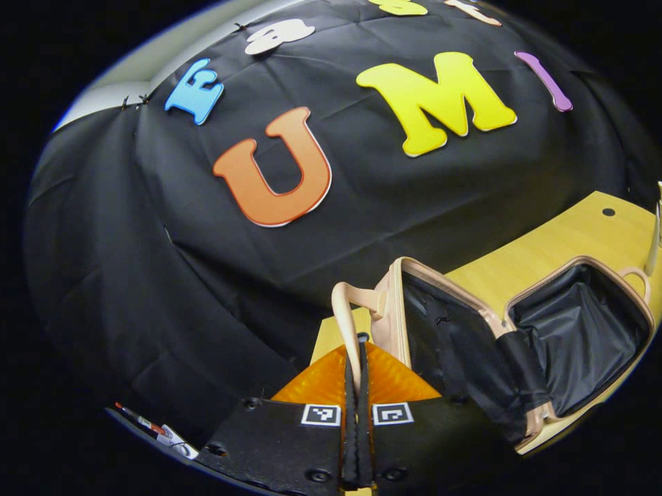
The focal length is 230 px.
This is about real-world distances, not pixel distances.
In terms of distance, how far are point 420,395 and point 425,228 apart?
1.491ft

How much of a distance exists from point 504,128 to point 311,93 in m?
0.47

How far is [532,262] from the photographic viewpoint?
35.7 centimetres

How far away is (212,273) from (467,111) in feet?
2.73

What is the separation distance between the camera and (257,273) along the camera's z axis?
1.912ft

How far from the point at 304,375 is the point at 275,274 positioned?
49.7 centimetres

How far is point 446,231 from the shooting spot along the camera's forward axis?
463 millimetres

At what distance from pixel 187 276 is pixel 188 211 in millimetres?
216

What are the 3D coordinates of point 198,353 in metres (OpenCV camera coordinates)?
(-0.406, 0.346, 0.487)

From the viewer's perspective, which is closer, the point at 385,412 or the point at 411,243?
the point at 385,412

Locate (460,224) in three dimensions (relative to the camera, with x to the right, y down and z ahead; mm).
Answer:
(302, -66, 447)

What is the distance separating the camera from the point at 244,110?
0.44 m

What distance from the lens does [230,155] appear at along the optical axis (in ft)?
1.60

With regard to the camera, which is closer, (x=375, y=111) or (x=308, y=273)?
(x=375, y=111)

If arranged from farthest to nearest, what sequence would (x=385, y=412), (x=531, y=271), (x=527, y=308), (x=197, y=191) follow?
1. (x=197, y=191)
2. (x=531, y=271)
3. (x=527, y=308)
4. (x=385, y=412)

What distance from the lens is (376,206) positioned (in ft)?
1.55

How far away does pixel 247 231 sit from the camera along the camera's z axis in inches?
21.68

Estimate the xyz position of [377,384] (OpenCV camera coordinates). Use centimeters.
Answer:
(2.1, 7.8, 8.8)

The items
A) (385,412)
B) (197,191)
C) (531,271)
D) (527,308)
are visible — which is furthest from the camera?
(197,191)

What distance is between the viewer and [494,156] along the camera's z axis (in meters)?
0.35

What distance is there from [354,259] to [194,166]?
55.4 cm

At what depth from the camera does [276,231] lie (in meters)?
0.54

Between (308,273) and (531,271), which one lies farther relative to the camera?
(308,273)
